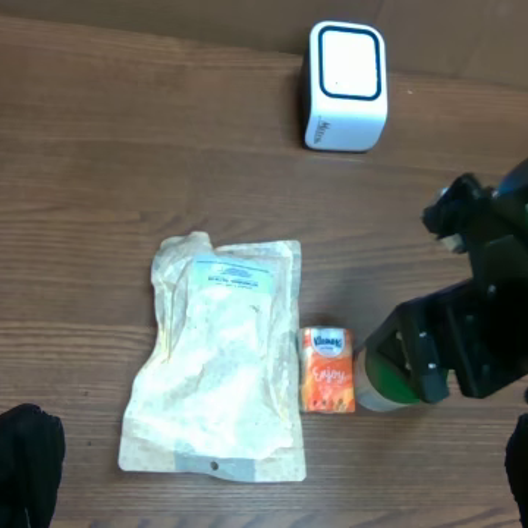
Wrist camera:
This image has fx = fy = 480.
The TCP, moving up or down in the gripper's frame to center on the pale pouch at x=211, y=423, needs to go 225 millimeters down.
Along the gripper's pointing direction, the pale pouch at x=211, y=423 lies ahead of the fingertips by 232 millimeters.
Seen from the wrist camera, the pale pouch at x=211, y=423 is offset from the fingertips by 58 millimeters to the left.
